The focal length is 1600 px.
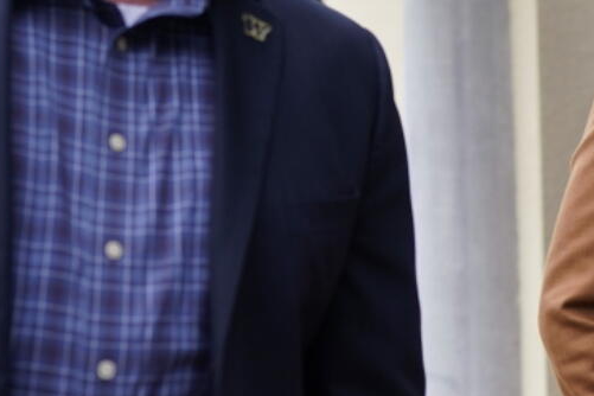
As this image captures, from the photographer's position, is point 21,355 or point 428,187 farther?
point 428,187

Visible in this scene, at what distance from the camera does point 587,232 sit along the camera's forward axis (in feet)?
9.04

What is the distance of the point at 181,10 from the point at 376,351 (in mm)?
489

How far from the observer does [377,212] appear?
6.59 feet

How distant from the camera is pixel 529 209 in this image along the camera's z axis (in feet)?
16.5

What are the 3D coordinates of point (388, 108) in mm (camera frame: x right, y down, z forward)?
(117, -115, 2049)

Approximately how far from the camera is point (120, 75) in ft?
6.00

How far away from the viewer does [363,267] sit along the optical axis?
6.57ft

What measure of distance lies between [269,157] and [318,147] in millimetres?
82

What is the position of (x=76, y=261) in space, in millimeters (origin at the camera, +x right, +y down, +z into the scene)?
(-237, 68, 1761)

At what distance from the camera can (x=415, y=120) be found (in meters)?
5.18

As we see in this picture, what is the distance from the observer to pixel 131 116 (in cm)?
182

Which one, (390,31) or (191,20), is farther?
(390,31)

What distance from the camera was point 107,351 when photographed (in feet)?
5.74

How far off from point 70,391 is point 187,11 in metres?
0.45

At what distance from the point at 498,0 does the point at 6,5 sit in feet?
11.1

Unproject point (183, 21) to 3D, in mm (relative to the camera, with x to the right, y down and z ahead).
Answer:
(-134, -207, 1894)

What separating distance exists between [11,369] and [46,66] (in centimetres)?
34

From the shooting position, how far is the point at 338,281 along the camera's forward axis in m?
1.99

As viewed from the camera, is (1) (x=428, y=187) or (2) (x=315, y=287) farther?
(1) (x=428, y=187)

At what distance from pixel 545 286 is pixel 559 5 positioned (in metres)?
2.30
